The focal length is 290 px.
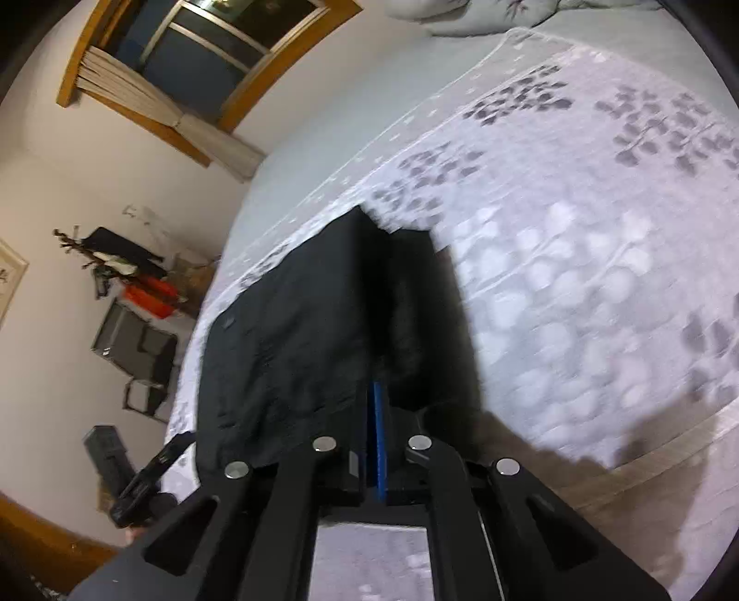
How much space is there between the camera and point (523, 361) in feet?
0.51

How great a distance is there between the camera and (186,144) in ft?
4.93

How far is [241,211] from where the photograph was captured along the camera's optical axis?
1.13 meters

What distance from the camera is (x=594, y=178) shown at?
0.15 m

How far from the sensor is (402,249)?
20.6 cm

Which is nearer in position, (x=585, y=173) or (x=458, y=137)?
(x=585, y=173)

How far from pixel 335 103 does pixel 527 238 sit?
122.2 centimetres

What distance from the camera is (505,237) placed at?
199 mm

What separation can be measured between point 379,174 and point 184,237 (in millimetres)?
2598

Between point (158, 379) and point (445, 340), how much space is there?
1.77 metres

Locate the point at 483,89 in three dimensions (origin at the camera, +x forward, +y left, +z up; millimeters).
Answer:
(320, -183, 361)

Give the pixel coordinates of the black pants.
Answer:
(287, 333)

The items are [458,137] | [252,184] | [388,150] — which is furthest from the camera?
[252,184]

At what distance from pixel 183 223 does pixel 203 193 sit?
413 millimetres

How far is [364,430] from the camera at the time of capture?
0.08 metres

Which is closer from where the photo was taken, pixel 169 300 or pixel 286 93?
pixel 286 93

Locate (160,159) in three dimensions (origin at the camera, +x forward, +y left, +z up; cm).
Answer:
(155.0, 168.9, 124.4)

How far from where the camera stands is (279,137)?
1.60m
